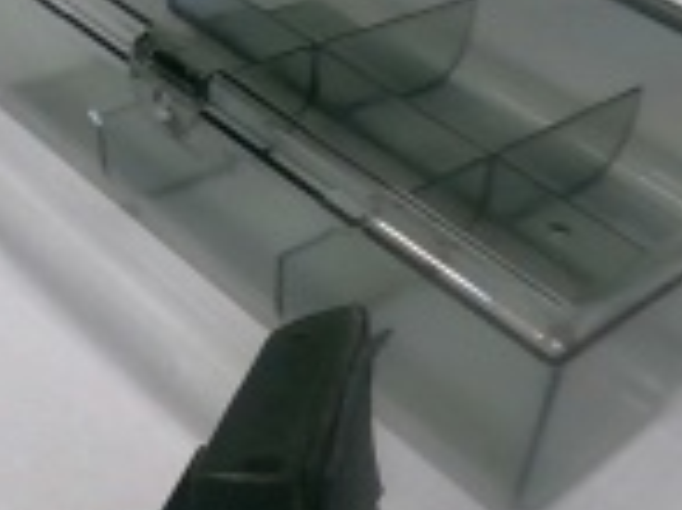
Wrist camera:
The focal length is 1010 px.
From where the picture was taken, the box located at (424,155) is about ten inches away.
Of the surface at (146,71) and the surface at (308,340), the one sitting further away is the surface at (146,71).
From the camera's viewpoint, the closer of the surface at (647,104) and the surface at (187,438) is the surface at (187,438).
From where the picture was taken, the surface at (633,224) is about ten inches away.
